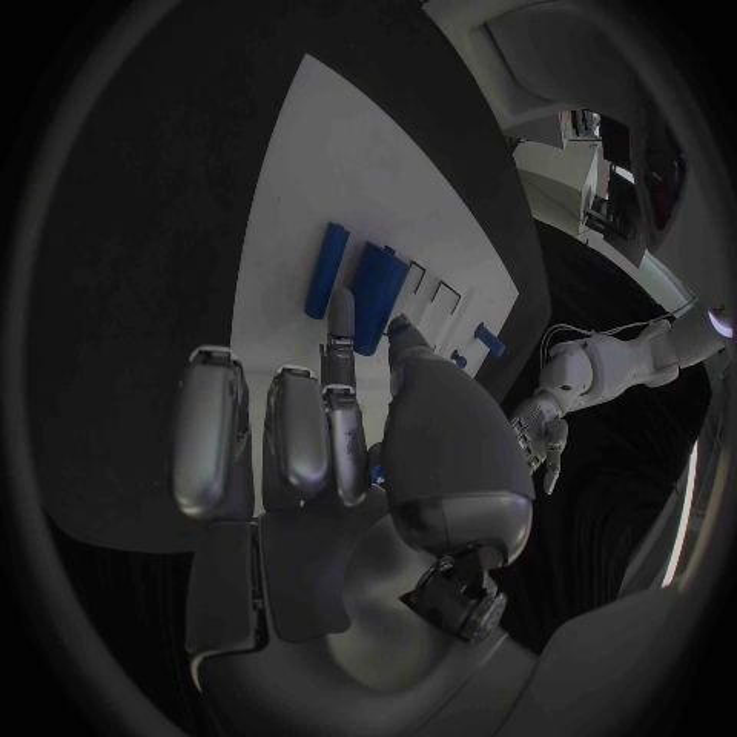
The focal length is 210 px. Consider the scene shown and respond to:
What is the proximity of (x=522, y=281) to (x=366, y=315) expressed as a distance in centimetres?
33.3

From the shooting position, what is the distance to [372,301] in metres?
0.13

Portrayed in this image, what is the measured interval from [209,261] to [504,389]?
0.69 metres

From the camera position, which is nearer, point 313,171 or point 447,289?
point 313,171

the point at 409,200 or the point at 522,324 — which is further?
the point at 522,324

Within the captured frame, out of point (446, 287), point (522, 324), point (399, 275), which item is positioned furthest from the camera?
point (522, 324)

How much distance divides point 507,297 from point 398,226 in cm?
24.8

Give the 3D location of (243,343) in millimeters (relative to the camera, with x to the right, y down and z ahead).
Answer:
(-81, -13, 124)

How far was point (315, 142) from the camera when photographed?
0.09m

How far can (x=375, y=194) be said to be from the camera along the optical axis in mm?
119

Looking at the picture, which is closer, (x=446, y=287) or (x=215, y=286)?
(x=215, y=286)

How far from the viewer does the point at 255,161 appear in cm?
7.9

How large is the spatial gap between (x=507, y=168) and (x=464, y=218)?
0.10 metres

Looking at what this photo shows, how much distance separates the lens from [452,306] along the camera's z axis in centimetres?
19.2

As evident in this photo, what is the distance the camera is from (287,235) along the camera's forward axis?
0.11m

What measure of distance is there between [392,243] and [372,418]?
15.9 cm

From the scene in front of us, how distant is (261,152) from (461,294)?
0.700ft

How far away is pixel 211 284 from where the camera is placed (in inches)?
3.85

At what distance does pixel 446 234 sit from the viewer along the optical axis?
0.533 feet

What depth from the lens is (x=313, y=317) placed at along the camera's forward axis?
130mm

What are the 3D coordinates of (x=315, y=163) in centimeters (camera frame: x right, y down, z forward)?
(-2.8, -9.2, 9.3)

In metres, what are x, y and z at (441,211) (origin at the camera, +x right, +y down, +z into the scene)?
(0.065, -0.106, 0.148)

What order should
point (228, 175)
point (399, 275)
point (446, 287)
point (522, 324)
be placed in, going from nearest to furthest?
point (228, 175)
point (399, 275)
point (446, 287)
point (522, 324)
